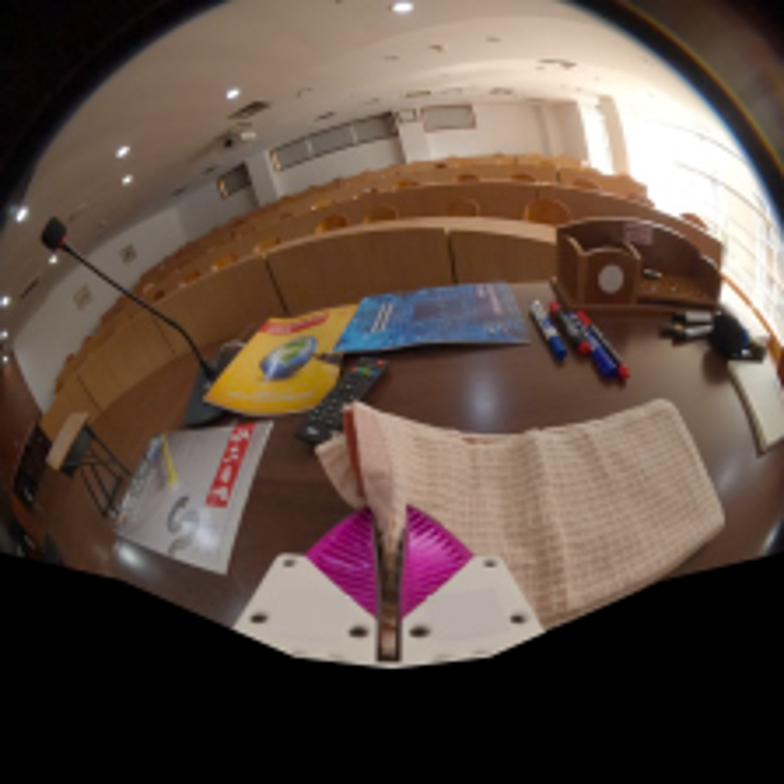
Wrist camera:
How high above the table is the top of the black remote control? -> around 1.9 centimeters
